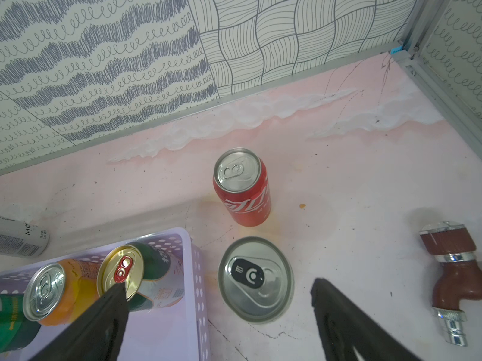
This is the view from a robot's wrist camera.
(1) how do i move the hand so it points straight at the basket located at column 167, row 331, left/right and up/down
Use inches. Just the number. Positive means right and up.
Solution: (-2.8, -8.3)
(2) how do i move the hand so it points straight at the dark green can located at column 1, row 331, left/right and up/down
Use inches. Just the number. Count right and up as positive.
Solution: (-11.1, -7.7)
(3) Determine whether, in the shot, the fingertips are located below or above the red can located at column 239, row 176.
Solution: below
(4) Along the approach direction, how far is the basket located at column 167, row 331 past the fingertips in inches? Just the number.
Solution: 3.8
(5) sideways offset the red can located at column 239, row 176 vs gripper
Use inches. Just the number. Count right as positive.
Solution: 0.9
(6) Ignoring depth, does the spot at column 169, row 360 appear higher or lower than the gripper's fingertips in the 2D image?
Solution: lower
